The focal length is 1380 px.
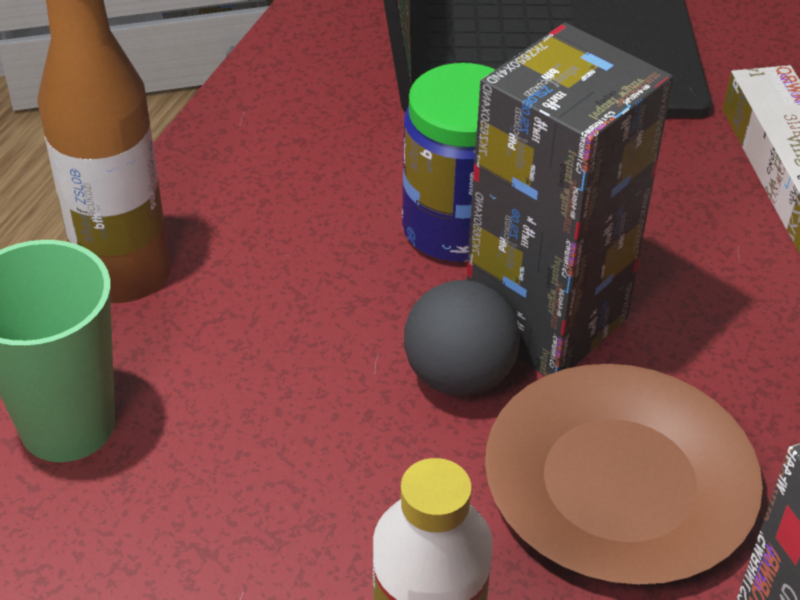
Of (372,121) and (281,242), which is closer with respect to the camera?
(281,242)

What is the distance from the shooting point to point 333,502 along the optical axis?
0.750 metres

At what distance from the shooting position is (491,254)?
2.586 feet

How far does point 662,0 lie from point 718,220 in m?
0.243

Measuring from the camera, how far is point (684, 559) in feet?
2.336

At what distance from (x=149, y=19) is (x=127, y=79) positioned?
5.796 feet

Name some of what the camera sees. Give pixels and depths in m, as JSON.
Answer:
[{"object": "plate", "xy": [623, 474], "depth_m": 0.761}, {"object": "box", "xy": [565, 189], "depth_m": 0.715}]

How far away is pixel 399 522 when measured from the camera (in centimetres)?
60.2

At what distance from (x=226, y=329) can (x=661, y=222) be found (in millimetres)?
297

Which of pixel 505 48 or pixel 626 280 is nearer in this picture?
pixel 626 280

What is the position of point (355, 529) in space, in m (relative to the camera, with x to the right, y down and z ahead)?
(-0.024, 0.123, 0.738)

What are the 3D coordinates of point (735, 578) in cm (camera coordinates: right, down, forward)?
(17.5, 14.5, 71.9)

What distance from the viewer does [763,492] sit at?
0.759 meters

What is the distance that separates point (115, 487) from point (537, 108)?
1.006 ft

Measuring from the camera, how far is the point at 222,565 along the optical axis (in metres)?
0.721

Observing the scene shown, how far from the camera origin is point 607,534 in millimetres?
733

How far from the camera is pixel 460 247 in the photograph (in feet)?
2.845

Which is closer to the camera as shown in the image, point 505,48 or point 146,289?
point 146,289
